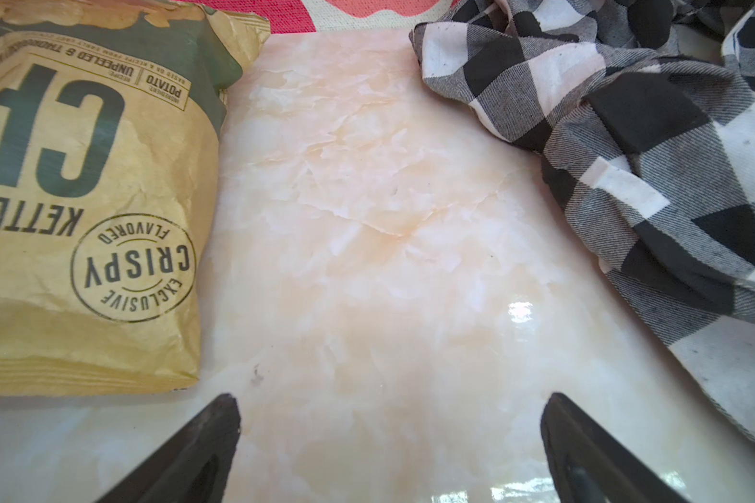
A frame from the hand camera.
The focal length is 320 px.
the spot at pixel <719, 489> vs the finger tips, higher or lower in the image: Lower.
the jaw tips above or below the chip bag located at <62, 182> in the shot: Below.
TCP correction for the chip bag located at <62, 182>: 141 millimetres left / 42 millimetres up.
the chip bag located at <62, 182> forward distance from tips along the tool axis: 67 millimetres.
